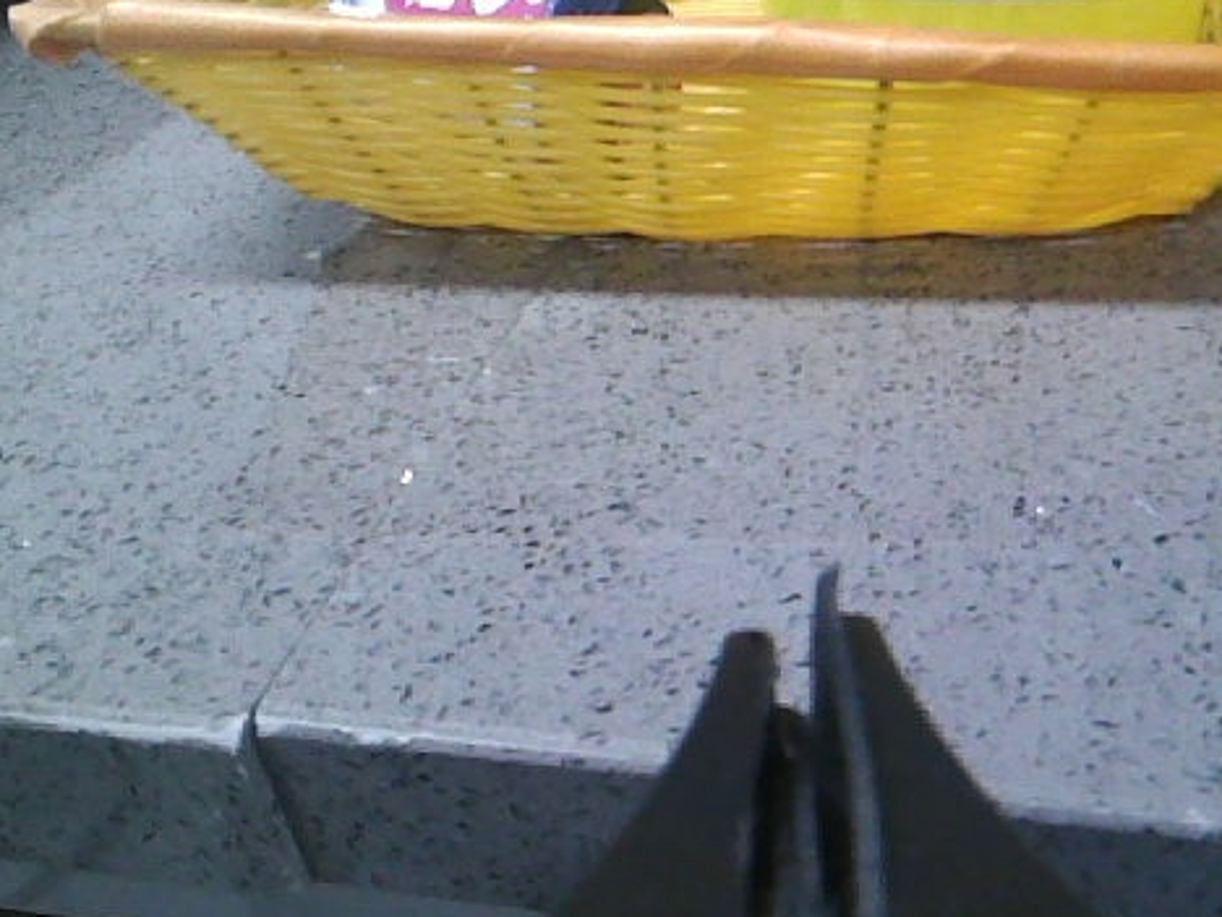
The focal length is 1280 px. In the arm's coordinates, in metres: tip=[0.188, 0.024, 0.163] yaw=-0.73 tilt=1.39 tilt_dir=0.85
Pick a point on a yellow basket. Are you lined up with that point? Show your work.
Yellow basket: at (711, 121)
Spot straight below the gripper: below the image
Gap right in the image ~ -0.018 m
Gap up in the image ~ 0.172 m
Image right, in the arm's axes = (cos(yaw), sin(yaw)) = (cos(-0.73), sin(-0.73)) = (0.745, -0.667)
Image up, in the arm's axes = (-sin(yaw), cos(yaw)) = (0.667, 0.745)
Move = gap right * image right + gap up * image up = -0.018 * (0.745, -0.667) + 0.172 * (0.667, 0.745) = (0.101, 0.140) m
New position = tip + move = (0.188, 0.024) + (0.101, 0.140) = (0.289, 0.164) m
Distance to move = sqrt(0.101**2 + 0.140**2) = 0.173 m
Lined up (within 0.02 m)? 0.173 >= 0.02, so no
